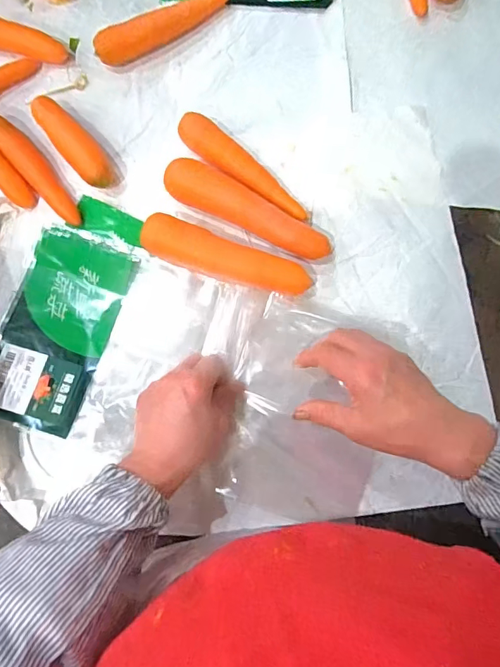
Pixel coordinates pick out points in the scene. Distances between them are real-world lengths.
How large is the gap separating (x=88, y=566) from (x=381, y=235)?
0.39 meters

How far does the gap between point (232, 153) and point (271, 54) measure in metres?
0.14

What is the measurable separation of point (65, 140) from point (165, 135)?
10.4cm

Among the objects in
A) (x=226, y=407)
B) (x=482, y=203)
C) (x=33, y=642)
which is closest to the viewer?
(x=33, y=642)

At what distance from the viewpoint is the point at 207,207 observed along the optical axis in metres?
0.44

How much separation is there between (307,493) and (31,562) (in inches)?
9.52

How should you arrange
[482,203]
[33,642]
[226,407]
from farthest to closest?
[482,203] → [226,407] → [33,642]

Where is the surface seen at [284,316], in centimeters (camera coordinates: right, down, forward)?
(3.4, -1.7, 45.8)

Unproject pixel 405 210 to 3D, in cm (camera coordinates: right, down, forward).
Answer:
(16.0, -12.7, 47.0)

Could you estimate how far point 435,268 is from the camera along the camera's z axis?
459mm

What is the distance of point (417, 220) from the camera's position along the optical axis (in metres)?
0.47

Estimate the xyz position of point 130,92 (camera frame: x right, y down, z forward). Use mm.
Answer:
(-130, -262, 497)

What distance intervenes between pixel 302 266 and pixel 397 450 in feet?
0.66

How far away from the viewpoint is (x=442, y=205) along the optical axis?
0.47 meters

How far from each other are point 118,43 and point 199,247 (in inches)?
9.50

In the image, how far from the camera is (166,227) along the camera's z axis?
0.44m

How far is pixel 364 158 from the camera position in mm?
476

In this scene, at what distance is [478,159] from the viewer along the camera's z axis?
478 millimetres

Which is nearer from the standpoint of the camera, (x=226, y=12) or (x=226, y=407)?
(x=226, y=407)

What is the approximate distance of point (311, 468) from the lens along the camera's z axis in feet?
1.45

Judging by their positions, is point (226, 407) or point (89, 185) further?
point (89, 185)

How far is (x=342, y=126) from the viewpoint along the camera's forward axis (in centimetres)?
48.3
